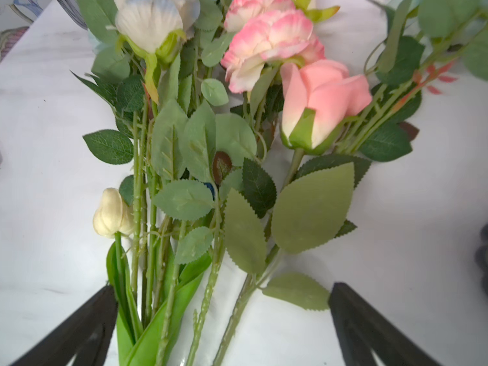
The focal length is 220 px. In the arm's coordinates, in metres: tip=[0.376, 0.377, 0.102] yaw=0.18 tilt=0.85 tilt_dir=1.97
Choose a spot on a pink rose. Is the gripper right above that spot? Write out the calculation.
Pink rose: at (320, 88)
Where the gripper would land: (246, 286)
Gap right in the image ≈ 0.059 m
Gap up in the image ≈ 0.115 m
Image right, in the arm's axes = (cos(yaw), sin(yaw)) = (cos(0.18), sin(0.18)) = (0.984, 0.179)
Image up, in the arm's axes = (-sin(yaw), cos(yaw)) = (-0.179, 0.984)
Move = gap right × image right + gap up × image up = 0.059 × (0.984, 0.179) + 0.115 × (-0.179, 0.984) = (0.037, 0.124) m
New position = tip + move = (0.376, 0.377) + (0.037, 0.124) = (0.413, 0.501) m
Length of the move = √(0.037² + 0.124²) = 0.129 m
Lined up (within 0.02 m)? 0.129 ≥ 0.02, so no
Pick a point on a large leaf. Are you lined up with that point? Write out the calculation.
Large leaf: at (312, 206)
Where the gripper would land: (246, 286)
Gap right in the image ≈ 0.049 m
Gap up in the image ≈ 0.050 m
Image right, in the arm's axes = (cos(yaw), sin(yaw)) = (cos(0.18), sin(0.18)) = (0.984, 0.179)
Image up, in the arm's axes = (-sin(yaw), cos(yaw)) = (-0.179, 0.984)
Move = gap right × image right + gap up × image up = 0.049 × (0.984, 0.179) + 0.050 × (-0.179, 0.984) = (0.039, 0.058) m
New position = tip + move = (0.376, 0.377) + (0.039, 0.058) = (0.415, 0.435) m
Length of the move = √(0.039² + 0.058²) = 0.070 m
Lined up (within 0.02 m)? 0.070 ≥ 0.02, so no
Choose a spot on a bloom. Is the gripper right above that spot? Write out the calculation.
Bloom: at (277, 36)
Where the gripper would land: (246, 286)
Gap right in the image ≈ 0.034 m
Gap up in the image ≈ 0.149 m
Image right, in the arm's axes = (cos(yaw), sin(yaw)) = (cos(0.18), sin(0.18)) = (0.984, 0.179)
Image up, in the arm's axes = (-sin(yaw), cos(yaw)) = (-0.179, 0.984)
Move = gap right × image right + gap up × image up = 0.034 × (0.984, 0.179) + 0.149 × (-0.179, 0.984) = (0.007, 0.153) m
New position = tip + move = (0.376, 0.377) + (0.007, 0.153) = (0.383, 0.530) m
Length of the move = √(0.007² + 0.153²) = 0.153 m
Lined up (within 0.02 m)? 0.153 ≥ 0.02, so no
